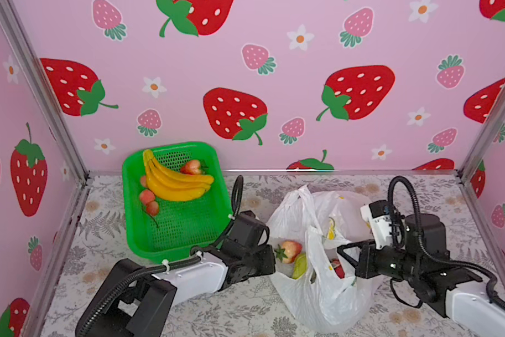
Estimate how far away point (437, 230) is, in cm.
67.0
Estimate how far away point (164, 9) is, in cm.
90.4
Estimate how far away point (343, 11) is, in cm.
91.3
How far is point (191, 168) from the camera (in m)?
1.192
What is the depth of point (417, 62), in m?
1.020
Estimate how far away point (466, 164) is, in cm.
124.0
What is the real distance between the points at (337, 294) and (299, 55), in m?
0.580
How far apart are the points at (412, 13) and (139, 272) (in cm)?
82.5
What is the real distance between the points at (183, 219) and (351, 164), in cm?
55.0
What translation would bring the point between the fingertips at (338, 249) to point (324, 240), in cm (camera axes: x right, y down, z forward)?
-2.2, -1.7, 3.3
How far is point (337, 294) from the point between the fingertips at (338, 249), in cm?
9.5
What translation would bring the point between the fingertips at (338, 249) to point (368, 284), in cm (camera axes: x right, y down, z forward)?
6.6, 7.6, 0.3
